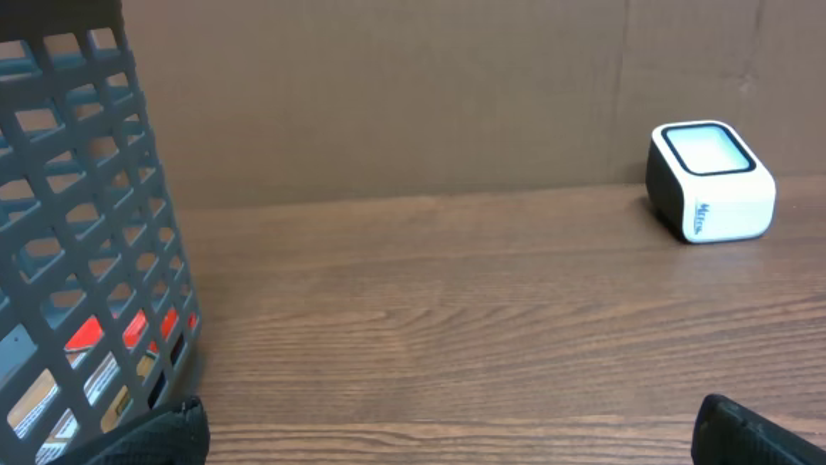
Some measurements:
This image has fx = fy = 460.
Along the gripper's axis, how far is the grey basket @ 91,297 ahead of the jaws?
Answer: approx. 11 cm
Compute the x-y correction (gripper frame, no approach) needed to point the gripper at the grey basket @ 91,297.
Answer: 16 cm left; 4 cm down
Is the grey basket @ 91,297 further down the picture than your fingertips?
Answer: no
